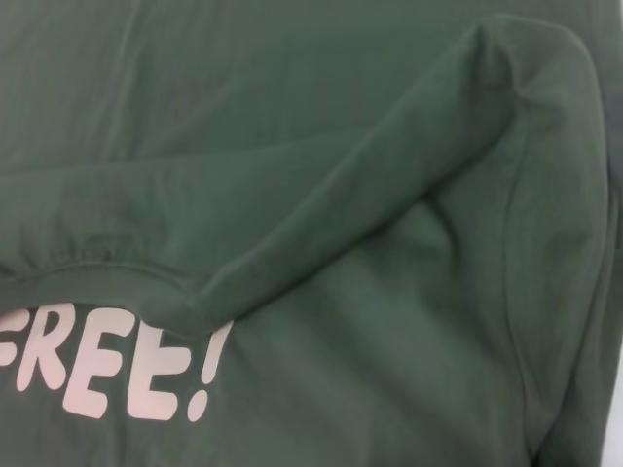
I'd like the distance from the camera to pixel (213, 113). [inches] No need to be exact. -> 13 inches.
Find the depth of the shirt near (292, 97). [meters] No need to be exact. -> 0.30 meters.
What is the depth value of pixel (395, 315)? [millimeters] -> 235 millimeters.
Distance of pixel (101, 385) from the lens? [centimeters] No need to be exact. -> 29 centimeters.
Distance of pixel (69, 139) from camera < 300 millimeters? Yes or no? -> No.
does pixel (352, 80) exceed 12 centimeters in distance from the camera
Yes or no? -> Yes.
